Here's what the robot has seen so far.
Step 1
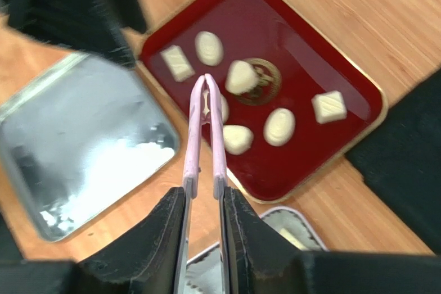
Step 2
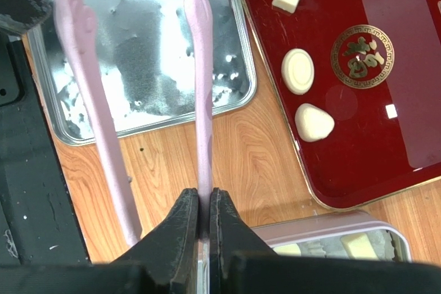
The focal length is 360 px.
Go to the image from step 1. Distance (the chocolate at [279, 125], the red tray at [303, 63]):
0.08 m
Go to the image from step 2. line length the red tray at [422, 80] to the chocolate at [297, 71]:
0.11 m
